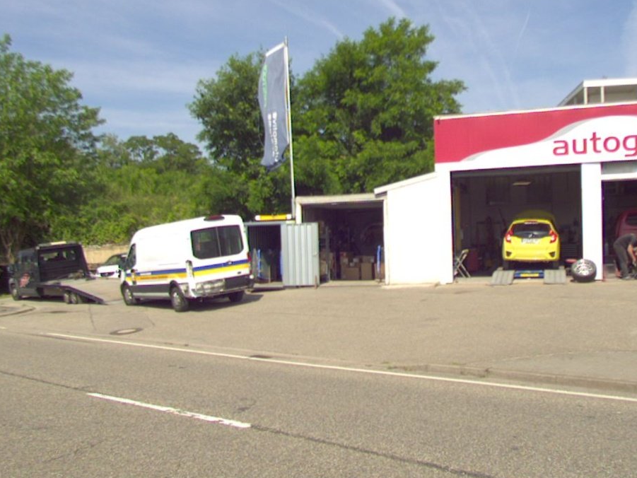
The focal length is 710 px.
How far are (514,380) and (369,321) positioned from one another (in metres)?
6.73

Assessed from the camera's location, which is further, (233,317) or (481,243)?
(481,243)

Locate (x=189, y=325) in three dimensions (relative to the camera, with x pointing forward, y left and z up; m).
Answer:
(17.40, 3.15, -2.07)

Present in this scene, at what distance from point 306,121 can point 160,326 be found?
17.4m

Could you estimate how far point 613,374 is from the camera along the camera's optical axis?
881cm

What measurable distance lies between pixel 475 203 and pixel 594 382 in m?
20.8

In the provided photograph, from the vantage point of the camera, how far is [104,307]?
78.7 feet

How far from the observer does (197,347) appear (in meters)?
14.3

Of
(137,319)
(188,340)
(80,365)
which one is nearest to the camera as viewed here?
(80,365)

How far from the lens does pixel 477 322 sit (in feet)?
47.9

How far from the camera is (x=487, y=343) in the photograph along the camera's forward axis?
40.1 feet

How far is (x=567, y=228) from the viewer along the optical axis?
27.7 metres

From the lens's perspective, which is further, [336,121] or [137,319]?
[336,121]

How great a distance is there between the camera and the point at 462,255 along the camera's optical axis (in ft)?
81.7

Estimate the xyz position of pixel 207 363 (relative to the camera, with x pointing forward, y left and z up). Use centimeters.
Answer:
(1190, 186, -205)

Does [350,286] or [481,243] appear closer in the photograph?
[350,286]

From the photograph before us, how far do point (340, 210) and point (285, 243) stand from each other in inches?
167

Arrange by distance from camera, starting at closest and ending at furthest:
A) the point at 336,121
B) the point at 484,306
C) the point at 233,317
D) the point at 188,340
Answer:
the point at 188,340, the point at 484,306, the point at 233,317, the point at 336,121

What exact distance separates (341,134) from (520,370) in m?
24.7

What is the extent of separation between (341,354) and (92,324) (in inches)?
386

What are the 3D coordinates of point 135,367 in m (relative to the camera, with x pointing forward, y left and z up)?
(11.67, 3.01, -2.06)

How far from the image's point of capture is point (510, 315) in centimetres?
1506

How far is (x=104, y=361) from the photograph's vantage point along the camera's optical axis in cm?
1236
